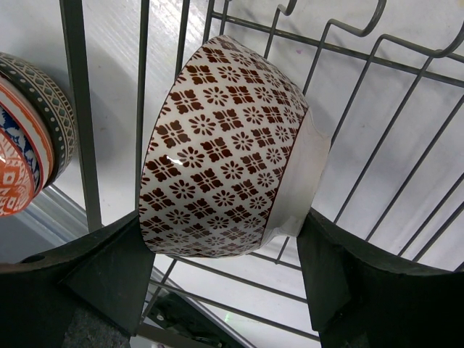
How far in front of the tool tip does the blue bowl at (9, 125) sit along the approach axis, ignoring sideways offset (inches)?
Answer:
Estimated 2 in.
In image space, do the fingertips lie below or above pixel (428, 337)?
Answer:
The fingertips appear above pixel (428, 337) in the photo.
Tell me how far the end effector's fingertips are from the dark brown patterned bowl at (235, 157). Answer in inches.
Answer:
Roughly 2 in.
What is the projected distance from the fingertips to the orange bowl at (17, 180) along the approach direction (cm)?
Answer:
Roughly 3 cm.
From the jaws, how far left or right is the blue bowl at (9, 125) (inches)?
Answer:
My estimate is 5 in to the left.
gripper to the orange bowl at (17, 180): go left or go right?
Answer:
Left, as far as I can tell.
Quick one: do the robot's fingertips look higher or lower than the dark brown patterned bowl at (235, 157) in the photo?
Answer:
The robot's fingertips are lower in the photo.
